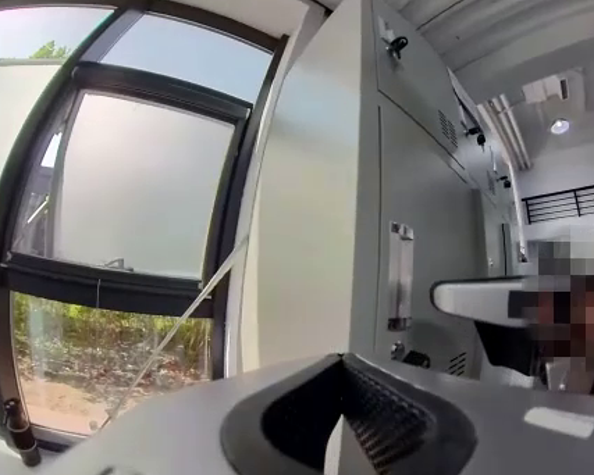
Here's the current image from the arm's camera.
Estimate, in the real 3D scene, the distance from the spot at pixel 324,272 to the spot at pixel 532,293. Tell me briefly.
About 169 millimeters.
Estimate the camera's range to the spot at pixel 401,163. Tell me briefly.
Maybe 219 millimeters.
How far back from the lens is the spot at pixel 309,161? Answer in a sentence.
That's 287 millimeters.
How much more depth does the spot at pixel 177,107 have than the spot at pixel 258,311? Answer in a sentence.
That's about 469 millimeters.
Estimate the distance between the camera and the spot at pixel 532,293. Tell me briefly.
77 millimeters from the camera.
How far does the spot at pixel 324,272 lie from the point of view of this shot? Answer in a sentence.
The depth is 199 millimeters.
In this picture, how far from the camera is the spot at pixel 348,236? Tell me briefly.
Depth: 176 millimeters.
